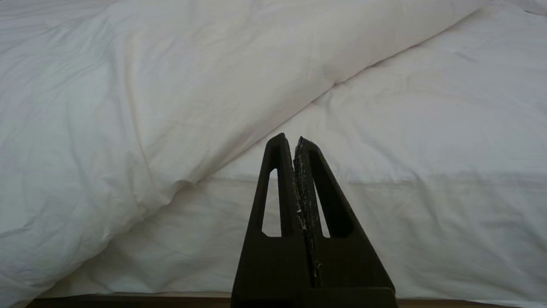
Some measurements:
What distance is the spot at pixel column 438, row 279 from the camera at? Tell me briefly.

16.4 in, roughly.

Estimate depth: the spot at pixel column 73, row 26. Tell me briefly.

The camera is 16.5 in from the spot at pixel column 73, row 26.

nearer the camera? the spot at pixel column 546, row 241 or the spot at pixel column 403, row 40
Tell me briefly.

Should be the spot at pixel column 546, row 241.

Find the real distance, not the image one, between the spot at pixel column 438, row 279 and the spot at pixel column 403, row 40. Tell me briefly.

I'd say 16.0 in.

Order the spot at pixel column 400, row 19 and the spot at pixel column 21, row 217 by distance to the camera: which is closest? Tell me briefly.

That would be the spot at pixel column 21, row 217.

